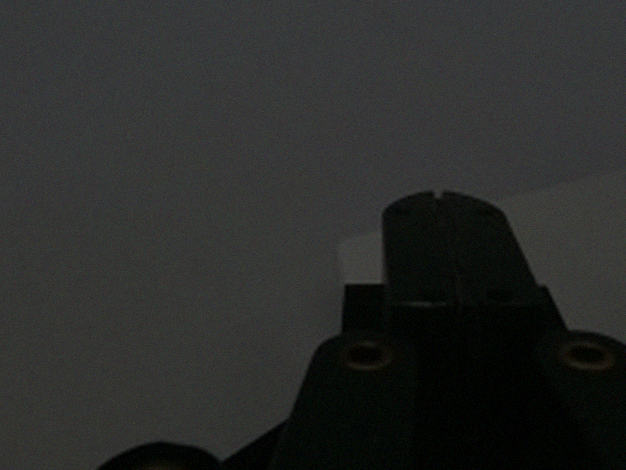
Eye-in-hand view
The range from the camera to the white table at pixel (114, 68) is 263 millimetres.
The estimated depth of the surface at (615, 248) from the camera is 149 millimetres.
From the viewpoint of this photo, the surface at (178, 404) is 172 millimetres away.
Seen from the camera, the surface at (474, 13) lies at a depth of 249 millimetres.
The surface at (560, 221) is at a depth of 157 millimetres.
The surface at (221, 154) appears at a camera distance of 224 millimetres.
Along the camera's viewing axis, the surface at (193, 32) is 270 millimetres out.
